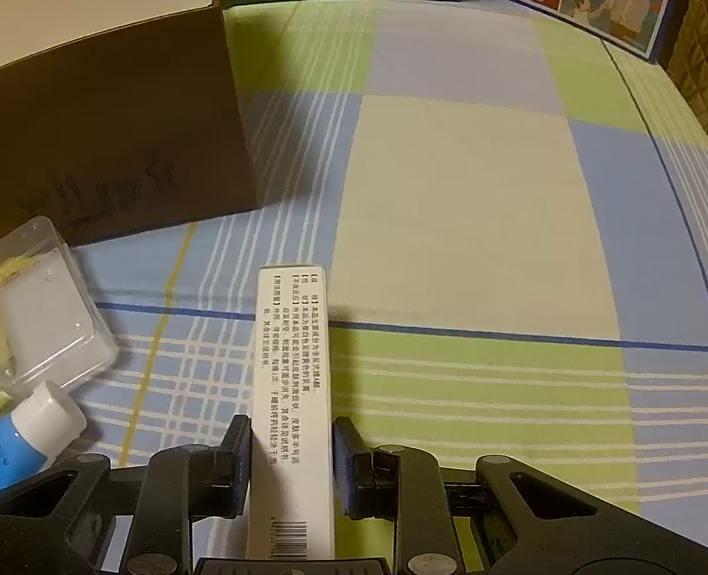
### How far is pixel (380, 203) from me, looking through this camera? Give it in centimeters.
approximately 25.1 cm

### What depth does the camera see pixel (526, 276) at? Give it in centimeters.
approximately 22.8 cm

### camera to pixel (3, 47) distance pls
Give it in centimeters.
approximately 30.8 cm

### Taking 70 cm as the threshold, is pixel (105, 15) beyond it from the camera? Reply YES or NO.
NO

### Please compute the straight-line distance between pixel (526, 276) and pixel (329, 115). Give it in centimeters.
approximately 15.7 cm

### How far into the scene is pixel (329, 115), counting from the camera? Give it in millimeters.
approximately 292 mm

